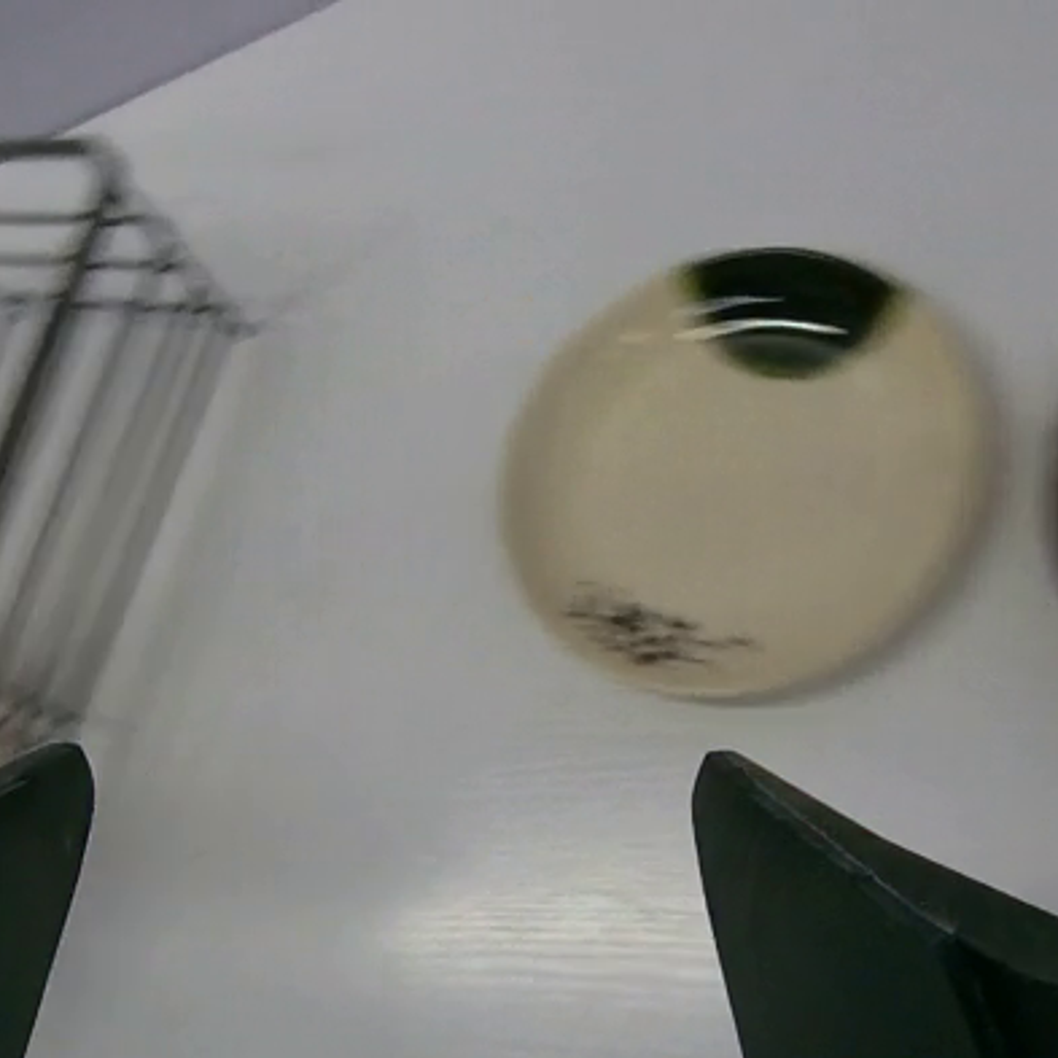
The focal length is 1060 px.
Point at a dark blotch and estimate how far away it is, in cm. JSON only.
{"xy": [787, 302], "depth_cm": 34.3}
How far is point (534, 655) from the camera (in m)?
0.366
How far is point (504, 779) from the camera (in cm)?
35.9
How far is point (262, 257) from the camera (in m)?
0.494
